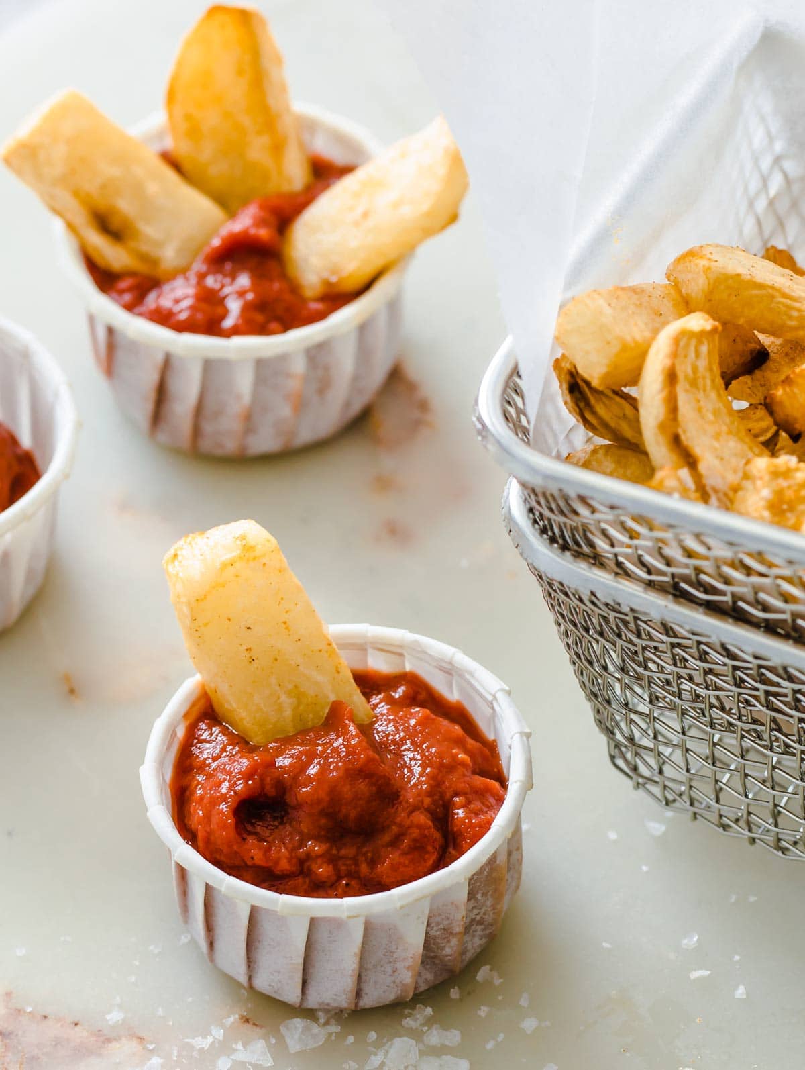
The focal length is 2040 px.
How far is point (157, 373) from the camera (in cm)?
42.1
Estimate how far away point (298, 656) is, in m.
0.329
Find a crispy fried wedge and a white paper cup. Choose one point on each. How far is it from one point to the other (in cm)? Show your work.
Crispy fried wedge: at (255, 634), depth: about 32.6 cm
White paper cup: at (374, 922), depth: about 31.5 cm
Difference across the image: about 4.8 cm
Depth difference = 32.6 - 31.5 = 1.1 cm
Total distance = sqrt(difference across the image^2 + depth difference^2) = sqrt(4.8^2 + 1.1^2) = 4.9 cm
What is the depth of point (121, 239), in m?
0.431
